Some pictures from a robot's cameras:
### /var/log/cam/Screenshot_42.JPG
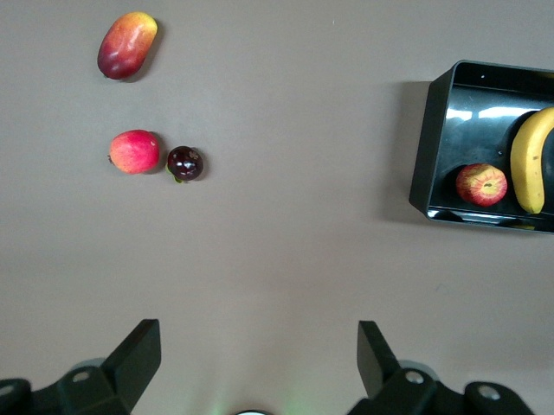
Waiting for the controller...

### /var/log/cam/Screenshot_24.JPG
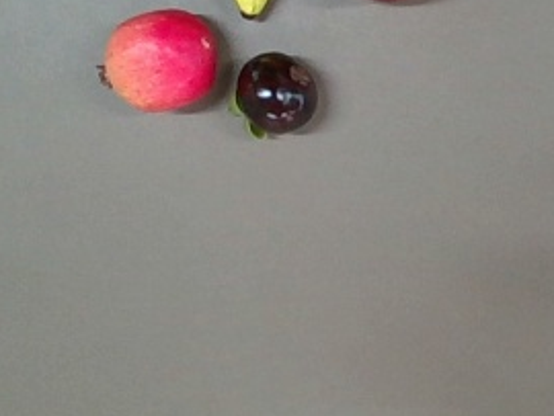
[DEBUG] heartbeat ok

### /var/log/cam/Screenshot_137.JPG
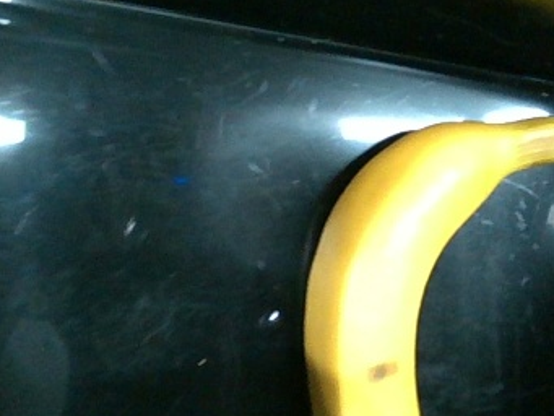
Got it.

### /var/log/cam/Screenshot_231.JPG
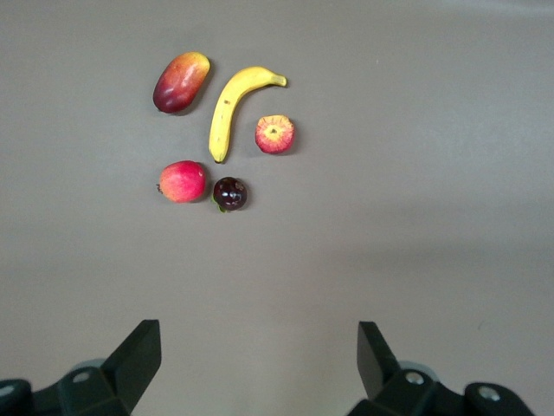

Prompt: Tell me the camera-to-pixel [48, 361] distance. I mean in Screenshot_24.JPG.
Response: 0.71 m

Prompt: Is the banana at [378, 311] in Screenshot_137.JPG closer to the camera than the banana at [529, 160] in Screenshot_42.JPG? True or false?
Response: true

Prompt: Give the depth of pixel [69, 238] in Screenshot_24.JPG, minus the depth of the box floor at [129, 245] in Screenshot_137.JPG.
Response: 0.45 m

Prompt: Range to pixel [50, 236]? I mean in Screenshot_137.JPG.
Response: 0.23 m

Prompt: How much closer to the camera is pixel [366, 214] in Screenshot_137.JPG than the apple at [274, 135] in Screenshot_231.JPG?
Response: 0.35 m

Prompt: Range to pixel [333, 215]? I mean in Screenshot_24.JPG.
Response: 0.64 m

